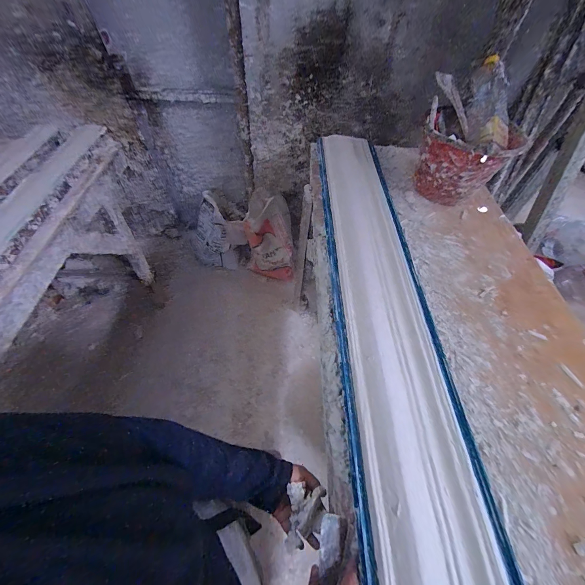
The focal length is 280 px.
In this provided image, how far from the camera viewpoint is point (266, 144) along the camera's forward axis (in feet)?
4.289

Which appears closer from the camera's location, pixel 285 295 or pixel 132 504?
pixel 132 504

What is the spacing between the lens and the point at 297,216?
5.052ft

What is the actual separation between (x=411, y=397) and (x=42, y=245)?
1.007 meters

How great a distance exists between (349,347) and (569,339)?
54.1 cm

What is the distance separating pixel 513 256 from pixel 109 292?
75.94 inches

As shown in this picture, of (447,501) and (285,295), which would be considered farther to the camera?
(285,295)

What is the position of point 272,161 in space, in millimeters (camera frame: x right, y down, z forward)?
(-96, -640, 1374)

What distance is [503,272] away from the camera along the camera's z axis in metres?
0.749

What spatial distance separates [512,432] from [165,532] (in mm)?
585

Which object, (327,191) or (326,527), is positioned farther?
(327,191)

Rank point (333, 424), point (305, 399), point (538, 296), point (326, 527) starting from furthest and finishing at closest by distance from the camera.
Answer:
1. point (305, 399)
2. point (538, 296)
3. point (333, 424)
4. point (326, 527)

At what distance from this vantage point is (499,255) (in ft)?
2.559

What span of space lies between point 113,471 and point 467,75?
1.423m

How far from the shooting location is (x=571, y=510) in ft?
1.485

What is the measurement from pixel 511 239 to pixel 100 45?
1.501 metres

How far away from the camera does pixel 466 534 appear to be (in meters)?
0.380

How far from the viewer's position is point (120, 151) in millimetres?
1131

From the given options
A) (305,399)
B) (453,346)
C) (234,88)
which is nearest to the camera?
(453,346)

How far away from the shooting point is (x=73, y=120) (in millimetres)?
1226

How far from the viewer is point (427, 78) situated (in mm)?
1126

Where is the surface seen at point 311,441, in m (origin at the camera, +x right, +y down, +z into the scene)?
(0.091, 0.718, 1.356)

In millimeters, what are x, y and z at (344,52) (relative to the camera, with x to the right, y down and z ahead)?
(198, -906, 1060)
